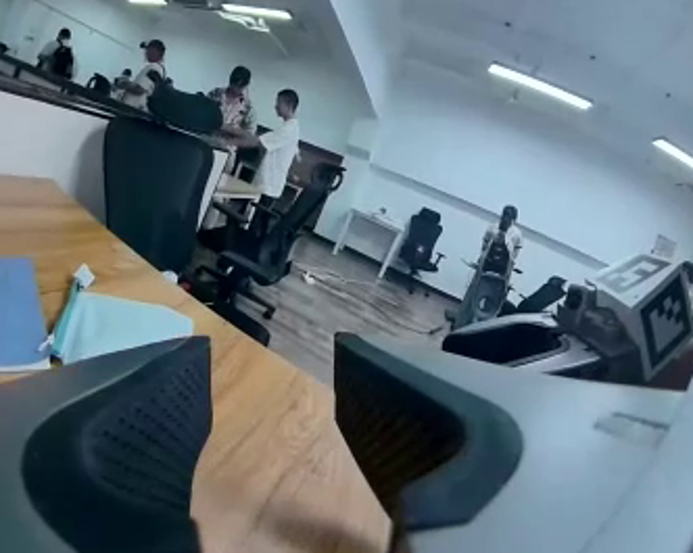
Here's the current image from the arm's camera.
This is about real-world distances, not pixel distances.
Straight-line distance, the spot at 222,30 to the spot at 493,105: 456 centimetres.
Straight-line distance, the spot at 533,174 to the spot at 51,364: 517 centimetres.
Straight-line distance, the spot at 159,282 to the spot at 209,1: 488 centimetres.
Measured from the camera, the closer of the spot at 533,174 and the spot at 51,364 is the spot at 51,364.
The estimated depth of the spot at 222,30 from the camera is 388 centimetres.
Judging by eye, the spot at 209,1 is 305 centimetres from the camera.
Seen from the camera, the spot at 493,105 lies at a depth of 399 centimetres.
